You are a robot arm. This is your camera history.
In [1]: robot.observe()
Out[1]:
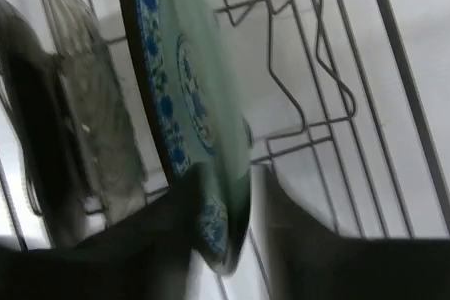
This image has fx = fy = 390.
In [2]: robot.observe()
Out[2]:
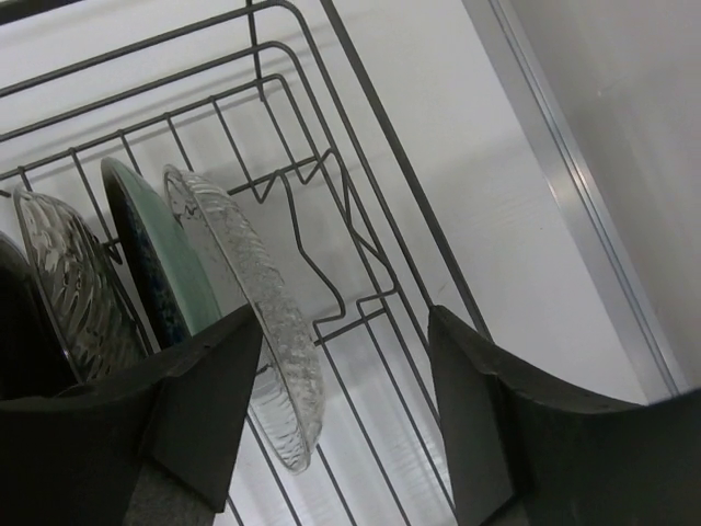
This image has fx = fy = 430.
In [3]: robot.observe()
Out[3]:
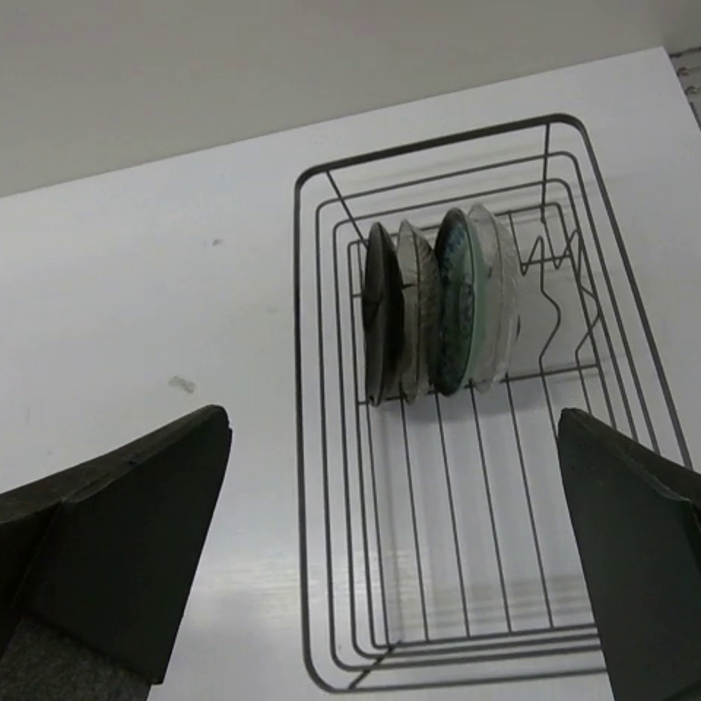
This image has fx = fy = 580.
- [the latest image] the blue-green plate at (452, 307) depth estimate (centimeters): 41.8
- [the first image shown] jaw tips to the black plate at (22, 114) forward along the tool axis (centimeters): 1.7
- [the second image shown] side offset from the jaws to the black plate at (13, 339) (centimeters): left 11.4
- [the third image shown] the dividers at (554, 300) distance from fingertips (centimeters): 40.4
